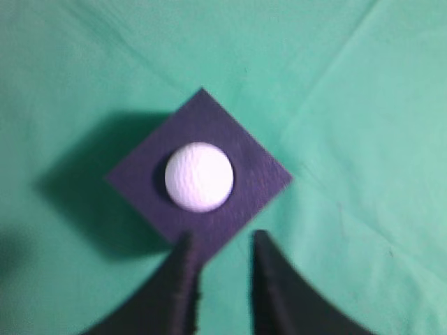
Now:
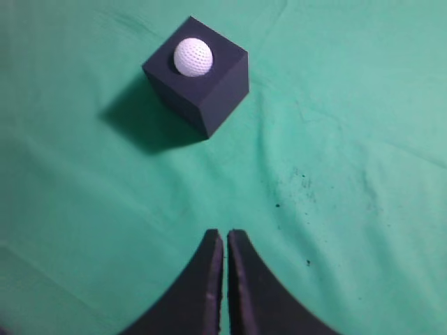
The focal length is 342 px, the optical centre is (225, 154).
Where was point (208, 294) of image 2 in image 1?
on the gripper
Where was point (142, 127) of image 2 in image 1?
[101, 211]
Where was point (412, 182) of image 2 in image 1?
out of view
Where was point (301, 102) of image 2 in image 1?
[346, 204]
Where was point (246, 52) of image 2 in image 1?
[292, 175]
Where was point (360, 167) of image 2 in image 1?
[410, 319]
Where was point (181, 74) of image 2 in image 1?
[177, 204]
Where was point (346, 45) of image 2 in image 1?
[428, 116]
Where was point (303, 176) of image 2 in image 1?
hidden
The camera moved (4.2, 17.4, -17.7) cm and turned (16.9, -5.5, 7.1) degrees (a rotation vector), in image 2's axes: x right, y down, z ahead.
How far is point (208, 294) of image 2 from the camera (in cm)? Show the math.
Match in image 1: it moves with the camera, so can't triangulate
Estimated depth ≈ 7.7 cm
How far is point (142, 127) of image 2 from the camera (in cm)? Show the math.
Match in image 1: (101, 211)
Lens distortion: small
Corrected for the turn = (101, 211) rotated by (-16.9, 5.5, -7.1) degrees = (141, 334)
Disparity in y = 334 - 127 = 207 px
Pixels from centre = 334 - 154 = 180 px
Depth = (focal length * move down - pixels from centre * move ahead) / disparity = (342 * 17.4 - 180 * (-17.7)) / 207 = (5950.8 - (-3186)) / 207 = 9136.8 / 207 = 44.1 cm
